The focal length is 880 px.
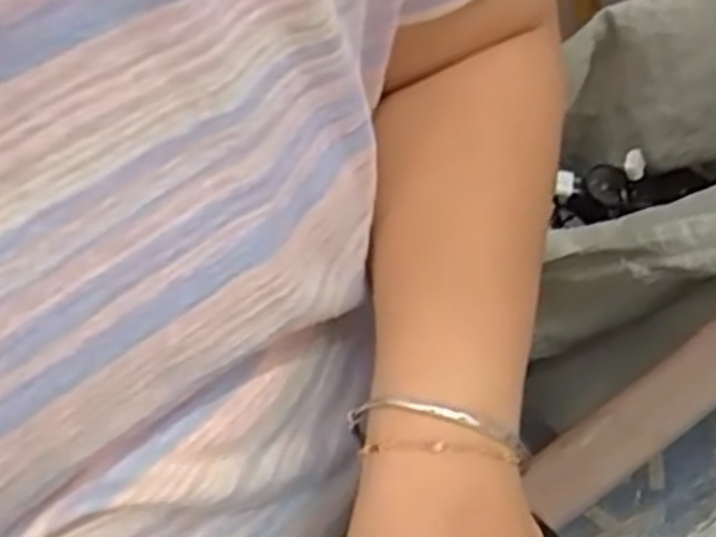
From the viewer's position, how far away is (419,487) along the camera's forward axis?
0.268 meters

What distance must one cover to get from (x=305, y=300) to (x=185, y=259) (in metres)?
0.054

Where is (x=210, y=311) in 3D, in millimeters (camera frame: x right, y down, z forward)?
(-45, 13, 269)

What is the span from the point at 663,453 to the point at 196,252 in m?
0.224

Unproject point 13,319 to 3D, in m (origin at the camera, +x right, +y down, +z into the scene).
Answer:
(-0.090, 0.014, 0.234)

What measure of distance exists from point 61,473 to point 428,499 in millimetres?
114

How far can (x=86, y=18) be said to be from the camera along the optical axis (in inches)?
8.54

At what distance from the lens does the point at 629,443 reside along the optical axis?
0.363 metres

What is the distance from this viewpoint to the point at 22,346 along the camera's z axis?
0.238m

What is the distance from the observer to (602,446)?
1.191 ft

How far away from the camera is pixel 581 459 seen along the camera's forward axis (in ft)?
1.191

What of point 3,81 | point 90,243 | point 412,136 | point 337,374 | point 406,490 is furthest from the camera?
point 337,374

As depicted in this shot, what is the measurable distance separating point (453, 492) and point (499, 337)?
61 millimetres

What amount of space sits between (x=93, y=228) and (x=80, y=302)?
0.070 ft

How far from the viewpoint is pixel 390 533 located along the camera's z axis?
26.6 cm

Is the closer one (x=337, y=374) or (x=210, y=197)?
(x=210, y=197)

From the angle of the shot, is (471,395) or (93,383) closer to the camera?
(93,383)

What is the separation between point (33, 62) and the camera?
0.215 metres

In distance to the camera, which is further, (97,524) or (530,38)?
(530,38)

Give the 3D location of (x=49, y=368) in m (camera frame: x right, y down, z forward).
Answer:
(-0.085, 0.028, 0.244)

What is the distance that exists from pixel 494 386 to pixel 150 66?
0.150 meters

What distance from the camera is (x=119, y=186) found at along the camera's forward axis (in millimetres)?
236

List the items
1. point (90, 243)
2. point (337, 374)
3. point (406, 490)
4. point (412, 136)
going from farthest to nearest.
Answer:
point (337, 374) > point (412, 136) > point (406, 490) > point (90, 243)
